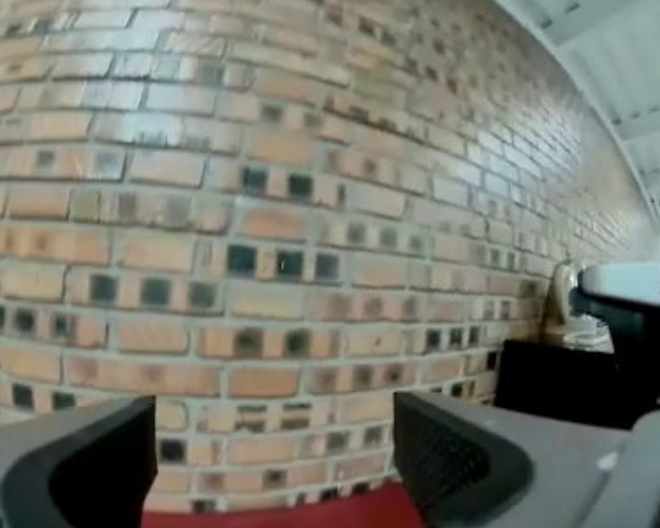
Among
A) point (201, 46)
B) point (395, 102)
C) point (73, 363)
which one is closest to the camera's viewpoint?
point (73, 363)

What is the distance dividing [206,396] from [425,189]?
57.4 cm

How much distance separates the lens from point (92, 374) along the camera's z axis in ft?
0.872

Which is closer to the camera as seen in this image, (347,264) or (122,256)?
(122,256)

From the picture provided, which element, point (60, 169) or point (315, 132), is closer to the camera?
point (60, 169)

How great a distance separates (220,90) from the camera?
0.376 metres

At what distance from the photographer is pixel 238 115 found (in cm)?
38.8

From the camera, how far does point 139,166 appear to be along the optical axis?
0.314 meters

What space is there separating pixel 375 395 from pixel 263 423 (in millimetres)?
221

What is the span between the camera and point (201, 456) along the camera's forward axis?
0.330 metres

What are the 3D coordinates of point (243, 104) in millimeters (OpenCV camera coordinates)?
(-134, -270, 392)

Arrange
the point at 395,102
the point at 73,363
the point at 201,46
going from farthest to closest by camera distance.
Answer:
1. the point at 395,102
2. the point at 201,46
3. the point at 73,363

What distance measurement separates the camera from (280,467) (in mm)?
392

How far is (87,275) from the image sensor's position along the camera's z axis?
27.2cm

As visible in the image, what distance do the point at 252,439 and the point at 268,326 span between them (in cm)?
19.5

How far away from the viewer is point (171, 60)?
1.105 feet

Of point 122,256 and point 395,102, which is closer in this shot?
point 122,256

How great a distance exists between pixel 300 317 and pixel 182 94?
416mm

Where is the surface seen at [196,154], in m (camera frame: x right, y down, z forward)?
(-0.197, -0.172, 0.353)

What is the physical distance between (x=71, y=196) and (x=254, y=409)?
434 millimetres

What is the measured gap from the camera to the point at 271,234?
1.327ft

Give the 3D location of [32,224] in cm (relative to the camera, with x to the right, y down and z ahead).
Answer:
(-41.8, -6.4, 23.3)

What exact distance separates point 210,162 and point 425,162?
449 millimetres
